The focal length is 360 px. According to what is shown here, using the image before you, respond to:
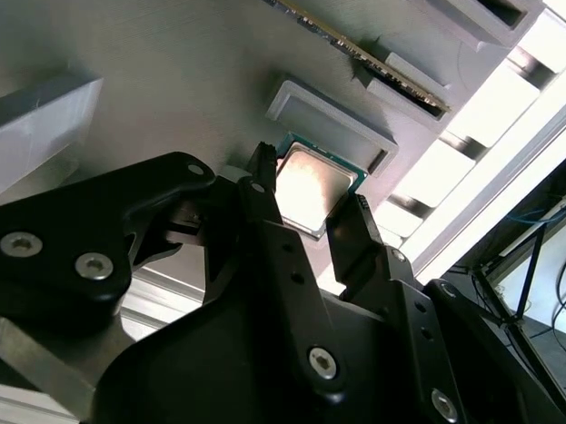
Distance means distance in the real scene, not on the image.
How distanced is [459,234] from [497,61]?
0.093 m

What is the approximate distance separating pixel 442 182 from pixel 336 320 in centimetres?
12.9

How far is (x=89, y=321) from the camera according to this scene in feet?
0.207

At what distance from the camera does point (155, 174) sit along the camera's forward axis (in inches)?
3.81

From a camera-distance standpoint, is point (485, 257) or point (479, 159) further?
point (485, 257)

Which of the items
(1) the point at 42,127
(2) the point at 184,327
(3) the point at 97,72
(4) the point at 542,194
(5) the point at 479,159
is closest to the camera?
(2) the point at 184,327

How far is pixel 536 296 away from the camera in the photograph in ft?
3.931

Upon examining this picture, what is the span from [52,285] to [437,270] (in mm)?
205

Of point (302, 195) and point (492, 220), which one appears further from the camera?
point (492, 220)

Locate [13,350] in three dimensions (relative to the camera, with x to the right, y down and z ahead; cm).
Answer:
(-4.7, 2.4, 6.2)

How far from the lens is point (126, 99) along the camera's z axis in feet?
0.512

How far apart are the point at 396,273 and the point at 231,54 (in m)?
0.106

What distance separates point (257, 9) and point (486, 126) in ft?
0.381

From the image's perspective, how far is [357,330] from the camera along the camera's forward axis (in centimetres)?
8.2

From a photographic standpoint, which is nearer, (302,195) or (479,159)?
(302,195)

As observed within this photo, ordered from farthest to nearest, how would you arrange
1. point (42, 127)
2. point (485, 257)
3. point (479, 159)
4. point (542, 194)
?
point (485, 257), point (542, 194), point (479, 159), point (42, 127)

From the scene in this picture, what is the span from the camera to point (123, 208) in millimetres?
81

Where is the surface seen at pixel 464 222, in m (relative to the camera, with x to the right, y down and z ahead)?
(0.100, 0.006, 0.197)

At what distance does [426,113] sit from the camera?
13.4 cm

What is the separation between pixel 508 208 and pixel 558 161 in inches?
1.25

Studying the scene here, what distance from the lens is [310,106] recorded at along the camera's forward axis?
0.482 ft

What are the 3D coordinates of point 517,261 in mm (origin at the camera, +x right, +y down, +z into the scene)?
(728, 155, 1108)

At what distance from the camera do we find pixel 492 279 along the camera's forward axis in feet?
3.843
